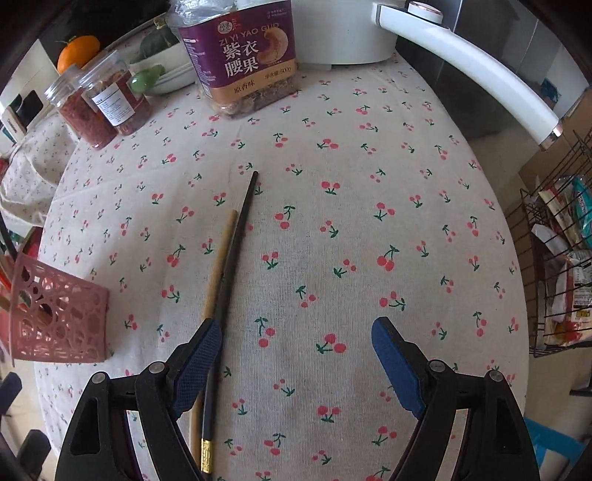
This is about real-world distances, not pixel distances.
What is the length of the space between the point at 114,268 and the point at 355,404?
0.215 metres

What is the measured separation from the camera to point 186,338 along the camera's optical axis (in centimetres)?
13.3

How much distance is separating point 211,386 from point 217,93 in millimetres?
231

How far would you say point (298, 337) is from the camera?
13.0 centimetres

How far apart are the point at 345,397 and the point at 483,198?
197mm

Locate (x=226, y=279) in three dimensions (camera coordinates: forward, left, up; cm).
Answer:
(14.3, 4.6, -1.3)

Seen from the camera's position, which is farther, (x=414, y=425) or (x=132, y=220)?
(x=132, y=220)

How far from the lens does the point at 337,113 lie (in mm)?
182

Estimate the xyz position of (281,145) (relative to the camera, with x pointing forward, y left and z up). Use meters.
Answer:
(0.173, 0.014, 0.096)

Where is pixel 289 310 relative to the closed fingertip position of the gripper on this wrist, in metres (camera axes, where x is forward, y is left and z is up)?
(0.006, 0.006, 0.006)

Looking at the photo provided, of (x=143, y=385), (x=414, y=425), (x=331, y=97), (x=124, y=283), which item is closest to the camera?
(x=143, y=385)

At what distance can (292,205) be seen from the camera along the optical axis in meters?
0.156

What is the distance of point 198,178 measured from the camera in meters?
0.170

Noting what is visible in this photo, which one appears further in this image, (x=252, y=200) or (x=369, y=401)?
(x=252, y=200)

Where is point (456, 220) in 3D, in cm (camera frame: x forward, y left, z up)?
(14.4, -12.3, 3.1)

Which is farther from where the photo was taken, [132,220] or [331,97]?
[331,97]

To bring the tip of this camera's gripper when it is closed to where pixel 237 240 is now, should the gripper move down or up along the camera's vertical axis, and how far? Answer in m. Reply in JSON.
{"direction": "up", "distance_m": 0.050}

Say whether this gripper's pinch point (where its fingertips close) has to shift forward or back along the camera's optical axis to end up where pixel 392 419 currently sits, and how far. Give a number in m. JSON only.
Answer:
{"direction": "back", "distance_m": 0.021}

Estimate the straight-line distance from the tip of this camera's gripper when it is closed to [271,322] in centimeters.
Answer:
1.8

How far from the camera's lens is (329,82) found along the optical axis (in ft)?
0.649

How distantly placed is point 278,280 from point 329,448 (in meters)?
0.116

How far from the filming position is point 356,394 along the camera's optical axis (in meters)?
0.116

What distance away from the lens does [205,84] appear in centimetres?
14.8

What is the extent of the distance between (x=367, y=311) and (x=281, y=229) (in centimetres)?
7.7

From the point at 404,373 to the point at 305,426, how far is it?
7.9 cm

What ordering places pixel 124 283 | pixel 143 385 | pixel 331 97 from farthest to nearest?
pixel 331 97 → pixel 124 283 → pixel 143 385

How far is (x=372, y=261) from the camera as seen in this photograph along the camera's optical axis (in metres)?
0.141
